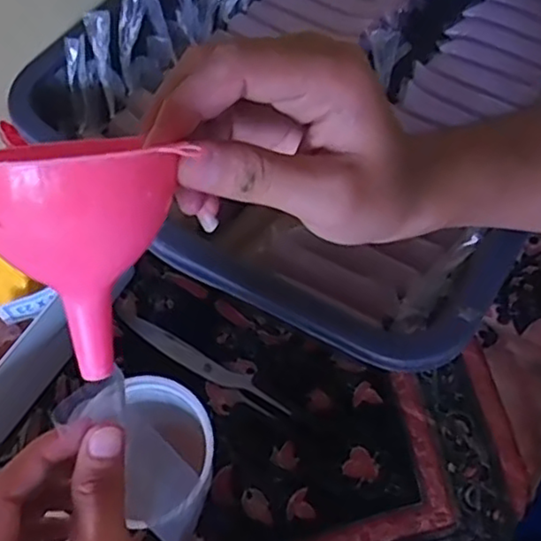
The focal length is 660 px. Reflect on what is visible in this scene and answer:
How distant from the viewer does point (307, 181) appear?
0.228 metres

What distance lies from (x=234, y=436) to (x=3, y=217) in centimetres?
33.3

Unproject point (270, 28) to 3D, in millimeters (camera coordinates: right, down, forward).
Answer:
(0, -223, 592)

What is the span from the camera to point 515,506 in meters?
0.461

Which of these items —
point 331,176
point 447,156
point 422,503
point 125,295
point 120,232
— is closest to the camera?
point 120,232

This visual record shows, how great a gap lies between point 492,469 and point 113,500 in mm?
313

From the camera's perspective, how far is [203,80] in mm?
210

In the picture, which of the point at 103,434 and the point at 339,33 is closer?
the point at 103,434

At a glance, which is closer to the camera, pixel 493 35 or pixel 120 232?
pixel 120 232

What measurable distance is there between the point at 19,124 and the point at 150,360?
0.660ft

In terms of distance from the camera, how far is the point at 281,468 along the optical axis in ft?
1.582

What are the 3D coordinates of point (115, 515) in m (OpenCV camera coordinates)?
(-0.057, 0.089, 0.245)

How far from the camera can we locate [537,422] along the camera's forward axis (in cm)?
47.9

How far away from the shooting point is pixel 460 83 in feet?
1.797

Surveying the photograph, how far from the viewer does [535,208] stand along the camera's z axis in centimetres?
34.3

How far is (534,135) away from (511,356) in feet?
0.759

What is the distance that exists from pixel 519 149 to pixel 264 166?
151mm

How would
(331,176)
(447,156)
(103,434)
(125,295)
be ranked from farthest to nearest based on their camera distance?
(125,295) → (447,156) → (103,434) → (331,176)

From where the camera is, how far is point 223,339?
52.5cm

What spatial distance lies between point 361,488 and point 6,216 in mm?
357

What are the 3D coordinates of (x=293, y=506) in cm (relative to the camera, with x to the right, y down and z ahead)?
(1.7, 16.6, 47.3)

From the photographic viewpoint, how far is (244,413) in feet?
1.633
